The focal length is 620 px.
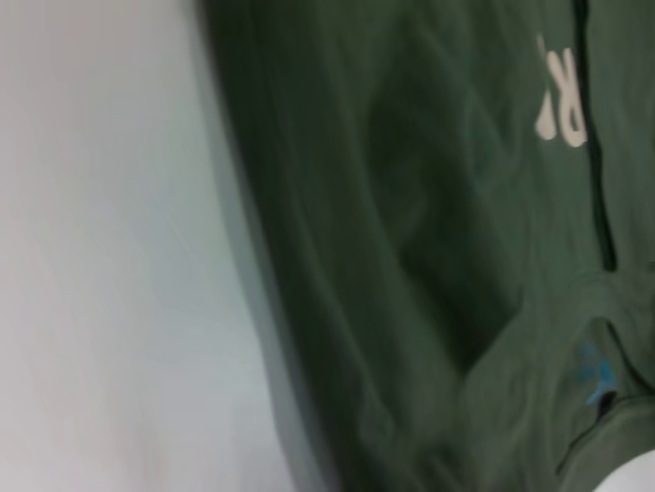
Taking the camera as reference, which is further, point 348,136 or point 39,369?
point 348,136

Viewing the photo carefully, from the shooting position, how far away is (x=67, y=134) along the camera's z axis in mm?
129

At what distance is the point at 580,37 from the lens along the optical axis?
349mm

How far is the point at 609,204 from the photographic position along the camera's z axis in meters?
0.345

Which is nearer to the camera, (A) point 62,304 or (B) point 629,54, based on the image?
(A) point 62,304

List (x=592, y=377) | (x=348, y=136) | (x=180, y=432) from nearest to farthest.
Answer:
(x=180, y=432)
(x=348, y=136)
(x=592, y=377)

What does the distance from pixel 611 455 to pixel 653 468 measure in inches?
3.22

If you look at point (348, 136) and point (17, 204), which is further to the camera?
point (348, 136)

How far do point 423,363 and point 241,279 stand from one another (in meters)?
0.072

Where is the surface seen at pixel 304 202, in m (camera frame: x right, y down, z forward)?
(-0.004, -0.013, 0.168)

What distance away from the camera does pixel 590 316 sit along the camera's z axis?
0.319 meters

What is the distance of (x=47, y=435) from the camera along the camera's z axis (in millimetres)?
121

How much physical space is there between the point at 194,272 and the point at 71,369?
0.036 metres

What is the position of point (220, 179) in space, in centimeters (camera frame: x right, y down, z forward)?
(-2.5, -1.8, 15.7)

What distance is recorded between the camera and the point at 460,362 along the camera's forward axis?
0.214 metres

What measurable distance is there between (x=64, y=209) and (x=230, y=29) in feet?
0.207

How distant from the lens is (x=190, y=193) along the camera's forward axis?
150 millimetres

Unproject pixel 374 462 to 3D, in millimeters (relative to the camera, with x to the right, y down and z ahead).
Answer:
(15, 62, 184)

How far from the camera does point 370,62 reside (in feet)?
0.631

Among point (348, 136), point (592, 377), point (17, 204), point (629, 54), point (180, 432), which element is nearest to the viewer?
point (17, 204)

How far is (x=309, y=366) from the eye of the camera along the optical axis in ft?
0.565

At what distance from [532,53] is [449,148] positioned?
3.96 inches

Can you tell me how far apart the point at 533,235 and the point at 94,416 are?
0.671 feet
